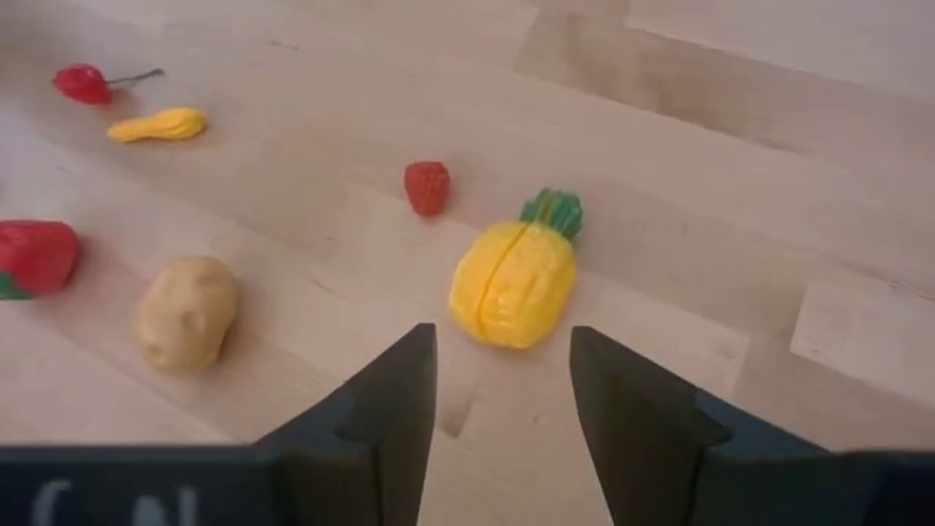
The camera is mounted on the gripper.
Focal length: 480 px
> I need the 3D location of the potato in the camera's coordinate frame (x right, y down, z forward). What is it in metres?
(-0.128, 0.023, 0.217)
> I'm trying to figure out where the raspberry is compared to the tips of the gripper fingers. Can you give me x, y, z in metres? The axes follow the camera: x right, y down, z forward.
(-0.030, -0.055, 0.126)
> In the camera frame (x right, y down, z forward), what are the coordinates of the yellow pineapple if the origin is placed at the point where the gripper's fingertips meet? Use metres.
(0.007, -0.011, 0.078)
